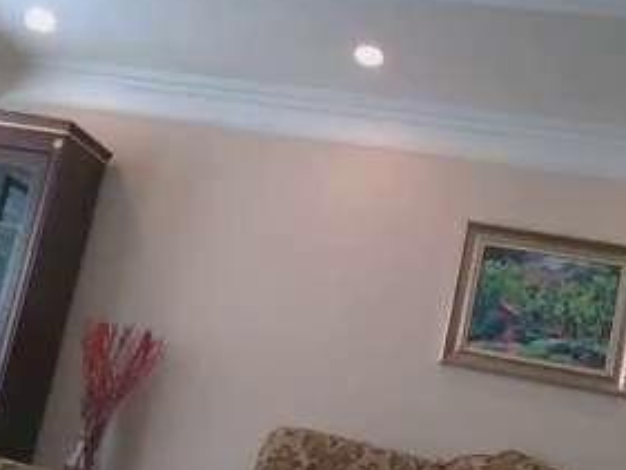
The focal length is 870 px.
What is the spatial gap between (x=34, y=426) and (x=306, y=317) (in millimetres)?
1334

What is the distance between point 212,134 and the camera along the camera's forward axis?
4204 mm

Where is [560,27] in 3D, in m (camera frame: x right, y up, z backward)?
(0.864, 0.719, -3.064)

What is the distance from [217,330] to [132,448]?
645 mm

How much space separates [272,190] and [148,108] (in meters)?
0.78

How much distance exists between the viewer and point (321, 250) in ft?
12.88

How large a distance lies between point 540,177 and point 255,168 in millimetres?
1298

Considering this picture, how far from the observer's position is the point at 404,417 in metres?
3.64

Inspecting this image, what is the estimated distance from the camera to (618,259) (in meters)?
3.61

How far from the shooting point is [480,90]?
3.74 metres

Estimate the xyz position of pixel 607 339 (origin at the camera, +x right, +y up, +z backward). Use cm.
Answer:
(122.2, -43.5, -353.8)

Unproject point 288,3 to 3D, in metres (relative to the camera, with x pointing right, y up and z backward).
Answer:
(-0.088, 0.868, -3.377)

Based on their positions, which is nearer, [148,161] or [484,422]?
[484,422]

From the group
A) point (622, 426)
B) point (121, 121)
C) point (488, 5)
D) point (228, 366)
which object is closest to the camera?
point (488, 5)

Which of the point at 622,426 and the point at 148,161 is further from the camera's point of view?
the point at 148,161

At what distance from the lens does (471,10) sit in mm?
3103

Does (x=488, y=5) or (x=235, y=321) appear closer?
(x=488, y=5)

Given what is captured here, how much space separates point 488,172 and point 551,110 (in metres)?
0.37

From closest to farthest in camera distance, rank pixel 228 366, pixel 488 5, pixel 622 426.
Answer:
pixel 488 5
pixel 622 426
pixel 228 366

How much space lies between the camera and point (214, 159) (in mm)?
4167

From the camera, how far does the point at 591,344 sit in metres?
3.55

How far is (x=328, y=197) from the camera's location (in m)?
3.99

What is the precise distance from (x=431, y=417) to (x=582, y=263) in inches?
35.98
